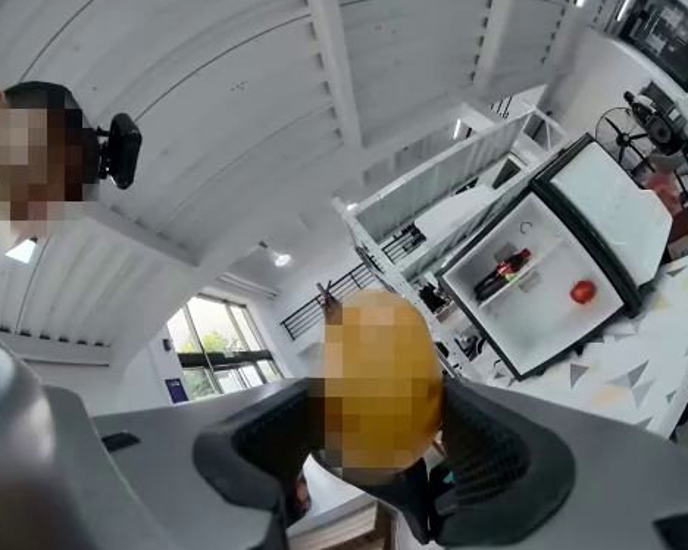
measured depth of the fridge at (556, 280): 0.569 meters
shallower of the spot at (305, 331) and the spot at (478, 238): The spot at (478, 238)
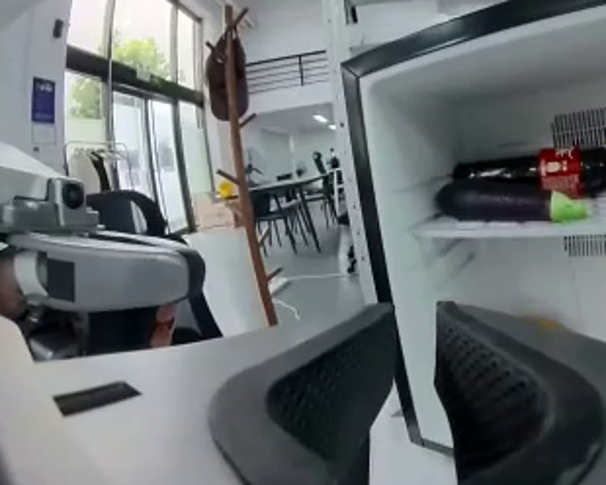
measured depth of the spot at (581, 229): 0.160 meters
shallower of the spot at (605, 255) and the cola bottle at (571, 169): The cola bottle at (571, 169)
